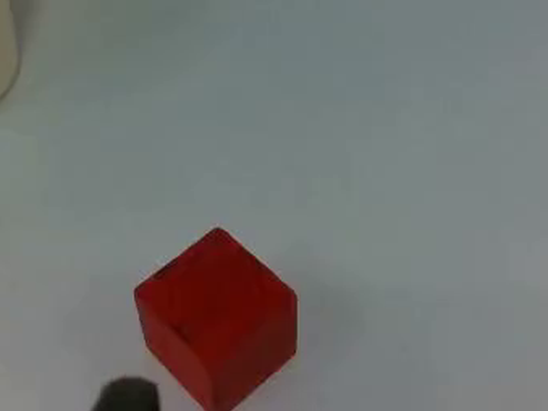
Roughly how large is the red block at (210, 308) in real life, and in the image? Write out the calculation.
Physical size ≈ 6.6 cm
Opposite edges: (171, 262), (269, 376)
Size in pixels = sqrt((269 - 171)^2 + (376 - 262)^2) = 150 px
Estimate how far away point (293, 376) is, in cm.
43.1
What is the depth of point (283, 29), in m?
0.588
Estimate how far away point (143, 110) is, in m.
0.551
